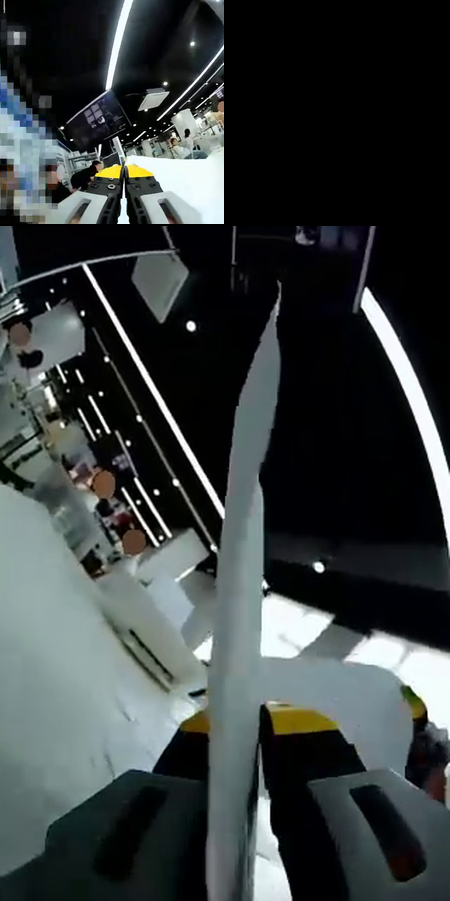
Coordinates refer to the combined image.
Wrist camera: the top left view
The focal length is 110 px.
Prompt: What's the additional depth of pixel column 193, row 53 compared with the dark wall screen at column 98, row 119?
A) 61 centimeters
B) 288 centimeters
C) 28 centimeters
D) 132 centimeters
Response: D)

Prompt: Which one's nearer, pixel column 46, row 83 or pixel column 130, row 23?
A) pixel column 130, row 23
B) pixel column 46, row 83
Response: A)

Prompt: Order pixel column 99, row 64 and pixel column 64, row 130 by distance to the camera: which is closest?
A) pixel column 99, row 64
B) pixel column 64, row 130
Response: A)

